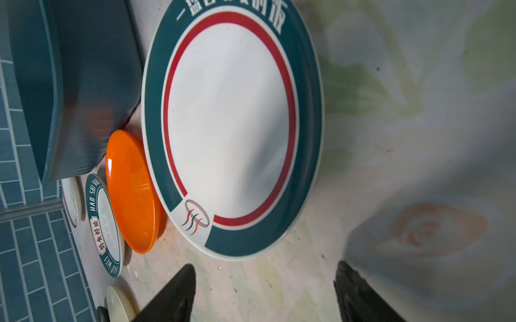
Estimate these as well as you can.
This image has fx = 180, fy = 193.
### Is the orange plate at (138, 211) to the left of the fingers?
yep

### which way should the gripper go, right or left, to give the dark teal bin at (78, 64) more room?
right

### With the orange plate at (138, 211) as the destination, does the dark teal bin at (78, 64) travel closer to the camera or farther from the camera?
farther

### To bring the orange plate at (138, 211) over to the dark teal bin at (78, 64), does the robot need to move it down or up in the image?
up

